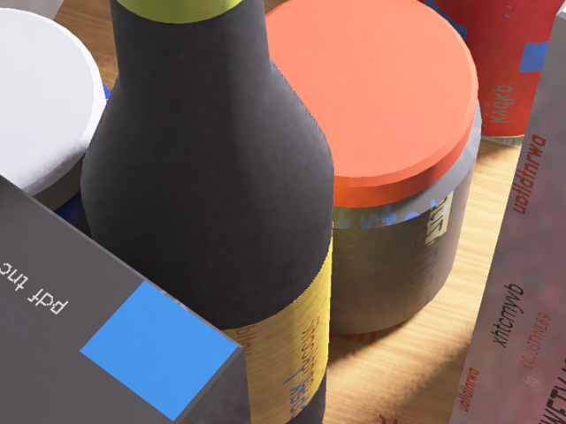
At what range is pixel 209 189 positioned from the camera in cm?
27.9

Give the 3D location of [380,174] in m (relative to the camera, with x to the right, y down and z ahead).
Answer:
(0.027, -0.010, 0.360)

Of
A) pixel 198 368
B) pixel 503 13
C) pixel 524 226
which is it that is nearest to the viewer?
pixel 198 368

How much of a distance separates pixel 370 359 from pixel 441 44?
0.113 metres

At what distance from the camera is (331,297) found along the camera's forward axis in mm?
413

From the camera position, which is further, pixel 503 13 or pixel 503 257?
pixel 503 13

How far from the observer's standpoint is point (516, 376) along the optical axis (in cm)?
35.5

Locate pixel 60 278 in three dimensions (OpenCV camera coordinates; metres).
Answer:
(-0.040, 0.012, 0.237)

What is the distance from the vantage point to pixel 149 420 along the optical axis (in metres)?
0.223

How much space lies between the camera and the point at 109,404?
0.737 ft

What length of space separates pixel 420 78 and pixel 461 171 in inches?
1.17

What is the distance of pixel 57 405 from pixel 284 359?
126 mm

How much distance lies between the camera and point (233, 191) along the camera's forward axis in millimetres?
280

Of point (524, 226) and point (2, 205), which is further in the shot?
point (524, 226)

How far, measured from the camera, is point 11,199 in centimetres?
24.5

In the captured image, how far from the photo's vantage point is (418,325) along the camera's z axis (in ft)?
1.454

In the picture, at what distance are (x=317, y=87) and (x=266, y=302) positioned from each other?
8.7 centimetres

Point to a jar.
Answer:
(385,145)
